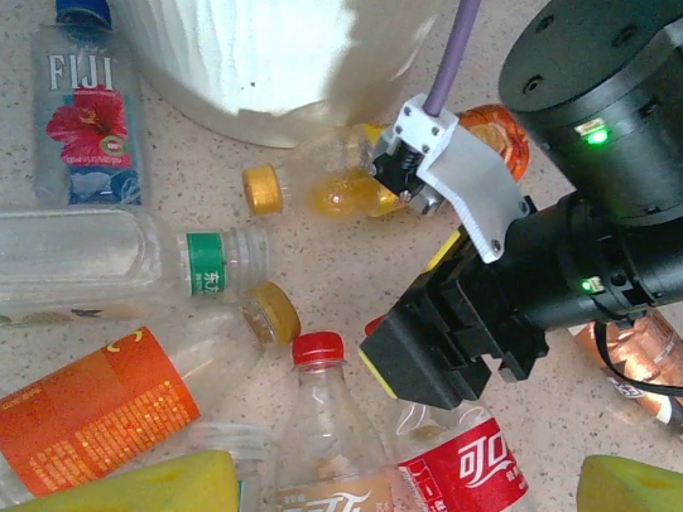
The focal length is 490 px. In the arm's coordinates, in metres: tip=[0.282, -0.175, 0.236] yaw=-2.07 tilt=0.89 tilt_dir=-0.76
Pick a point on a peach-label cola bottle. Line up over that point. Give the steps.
Peach-label cola bottle: pixel (330, 503)
Spot straight below the gripper: (304, 485)
Offset right in the picture ≈ 0.012 m
Offset up in the picture ≈ -0.008 m
Picture right, in the arm's axes = (cos(yaw), sin(yaw)) = (cos(-2.07), sin(-2.07)) = (-0.479, -0.878)
Picture up, in the arm's axes = (-sin(yaw), cos(yaw)) = (0.878, -0.479)
Move = offset right · picture right + offset up · picture up = 0.012 · (-0.479, -0.878) + (-0.008) · (0.878, -0.479) = (-0.013, -0.007) m
Goal = tip + move = (0.282, -0.175) + (-0.013, -0.007) = (0.269, -0.182) m
Distance to move = √((-0.013)² + (-0.007)²) = 0.015 m
Lined up already (within 0.02 m)? 0.015 < 0.02, so yes
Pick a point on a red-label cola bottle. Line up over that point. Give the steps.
Red-label cola bottle: pixel (481, 482)
Spot straight below the gripper: (304, 485)
Offset right in the picture ≈ 0.093 m
Offset up in the picture ≈ 0.002 m
Picture right, in the arm's axes = (cos(yaw), sin(yaw)) = (cos(-2.07), sin(-2.07)) = (-0.479, -0.878)
Picture up, in the arm's axes = (-sin(yaw), cos(yaw)) = (0.878, -0.479)
Move = offset right · picture right + offset up · picture up = 0.093 · (-0.479, -0.878) + 0.002 · (0.878, -0.479) = (-0.043, -0.083) m
Goal = tip + move = (0.282, -0.175) + (-0.043, -0.083) = (0.239, -0.258) m
Distance to move = √((-0.043)² + (-0.083)²) = 0.093 m
Lined up already (within 0.02 m)? 0.093 ≥ 0.02, so no
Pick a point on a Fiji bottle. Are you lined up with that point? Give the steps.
Fiji bottle: pixel (87, 111)
Spot straight below the gripper: (304, 485)
Offset right in the picture ≈ -0.138 m
Offset up in the picture ≈ 0.196 m
Picture right, in the arm's axes = (cos(yaw), sin(yaw)) = (cos(-2.07), sin(-2.07)) = (-0.479, -0.878)
Picture up, in the arm's axes = (-sin(yaw), cos(yaw)) = (0.878, -0.479)
Move = offset right · picture right + offset up · picture up = -0.138 · (-0.479, -0.878) + 0.196 · (0.878, -0.479) = (0.238, 0.027) m
Goal = tip + move = (0.282, -0.175) + (0.238, 0.027) = (0.520, -0.148) m
Distance to move = √(0.238² + 0.027²) = 0.240 m
Lined up (within 0.02 m)? 0.240 ≥ 0.02, so no
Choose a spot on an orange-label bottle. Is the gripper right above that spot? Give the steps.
Orange-label bottle: pixel (97, 406)
Spot straight below the gripper: (304, 485)
Offset right in the picture ≈ -0.099 m
Offset up in the picture ≈ 0.033 m
Picture right, in the arm's axes = (cos(yaw), sin(yaw)) = (cos(-2.07), sin(-2.07)) = (-0.479, -0.878)
Picture up, in the arm's axes = (-sin(yaw), cos(yaw)) = (0.878, -0.479)
Move = offset right · picture right + offset up · picture up = -0.099 · (-0.479, -0.878) + 0.033 · (0.878, -0.479) = (0.076, 0.071) m
Goal = tip + move = (0.282, -0.175) + (0.076, 0.071) = (0.358, -0.104) m
Distance to move = √(0.076² + 0.071²) = 0.104 m
Lined up (within 0.02 m)? 0.104 ≥ 0.02, so no
